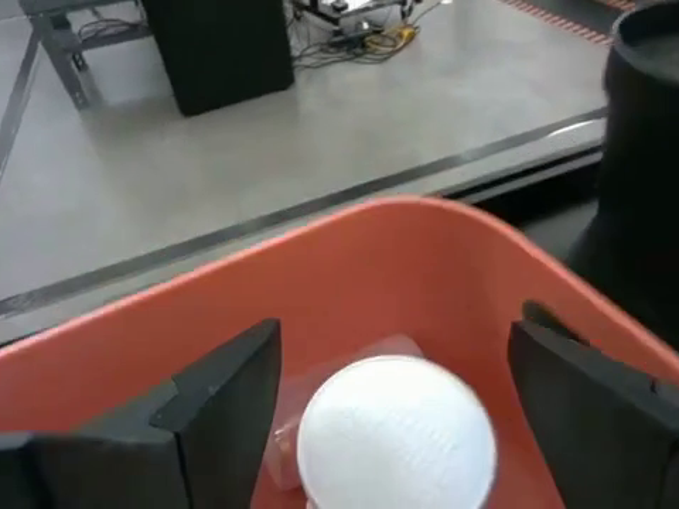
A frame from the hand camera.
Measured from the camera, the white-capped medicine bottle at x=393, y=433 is 0.10 m away.
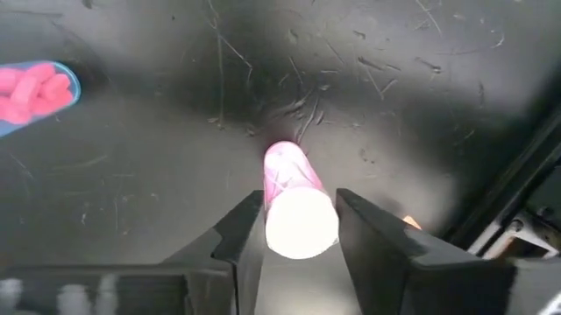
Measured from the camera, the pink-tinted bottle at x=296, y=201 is 0.09 m away.
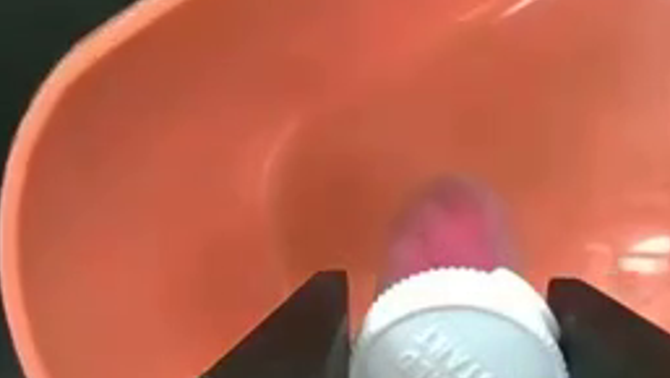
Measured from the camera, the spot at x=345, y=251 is 0.18 m away.
